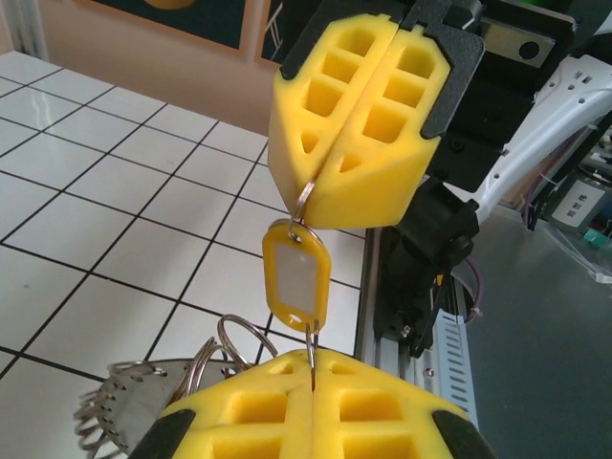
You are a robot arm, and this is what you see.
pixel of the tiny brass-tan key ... no tiny brass-tan key in view
